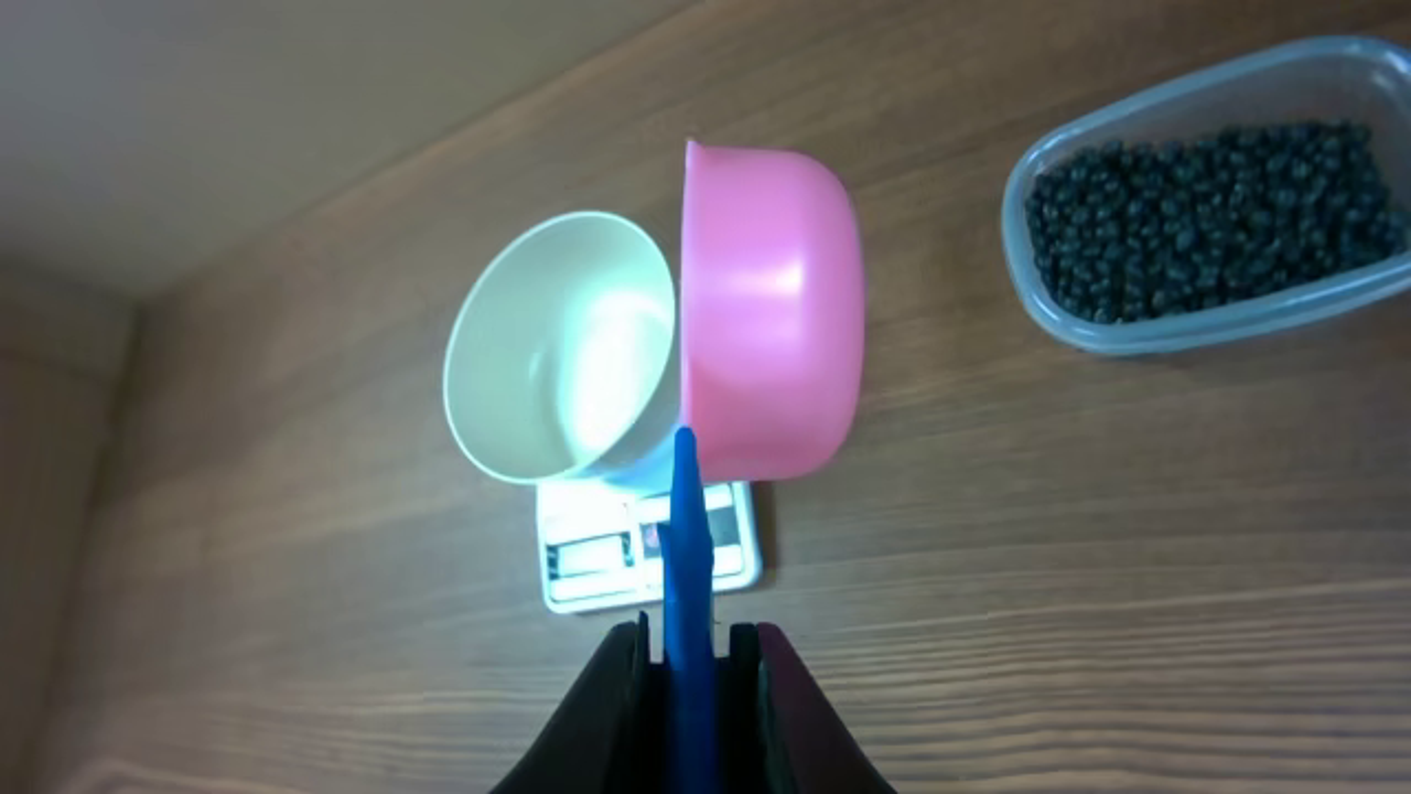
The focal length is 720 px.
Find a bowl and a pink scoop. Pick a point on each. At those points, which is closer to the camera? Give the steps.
Bowl: at (1330, 78), depth ≈ 30.1 cm
Pink scoop: at (772, 250), depth ≈ 14.0 cm
Depths: 14.0 < 30.1
Closer: pink scoop
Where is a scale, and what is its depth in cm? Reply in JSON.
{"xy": [600, 521], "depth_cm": 46.0}
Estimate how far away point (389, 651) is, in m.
0.547
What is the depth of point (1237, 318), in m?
0.283
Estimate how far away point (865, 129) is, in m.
0.479
